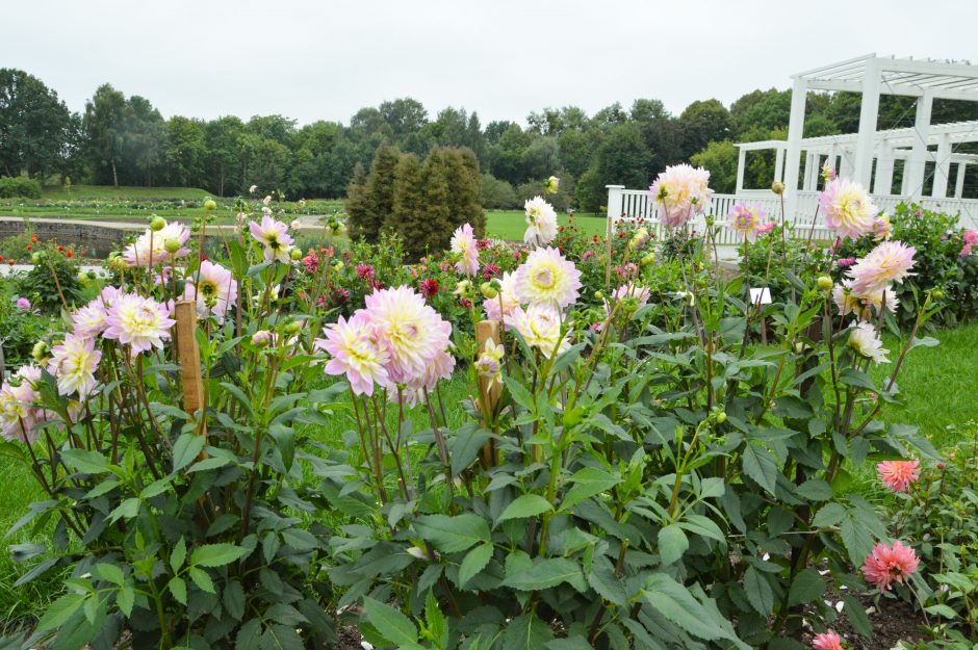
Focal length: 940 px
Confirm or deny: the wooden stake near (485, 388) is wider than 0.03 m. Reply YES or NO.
YES.
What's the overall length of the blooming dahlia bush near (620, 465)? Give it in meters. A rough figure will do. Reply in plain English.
That's around 1.2 m.
